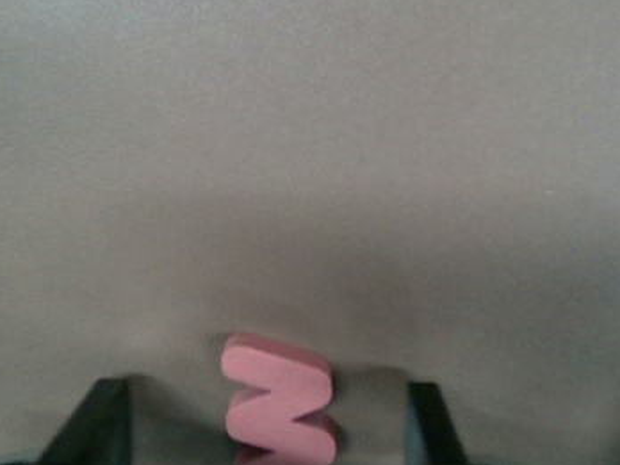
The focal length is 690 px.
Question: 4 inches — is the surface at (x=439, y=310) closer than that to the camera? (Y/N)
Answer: N.

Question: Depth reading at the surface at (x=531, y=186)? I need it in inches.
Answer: 6.0

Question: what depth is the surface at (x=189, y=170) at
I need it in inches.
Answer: 6.0

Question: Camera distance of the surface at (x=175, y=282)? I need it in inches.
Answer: 6.2

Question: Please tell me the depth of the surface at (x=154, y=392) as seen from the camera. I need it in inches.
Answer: 6.4

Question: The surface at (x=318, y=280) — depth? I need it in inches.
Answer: 6.2

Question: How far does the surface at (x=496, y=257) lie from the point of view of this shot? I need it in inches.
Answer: 6.1

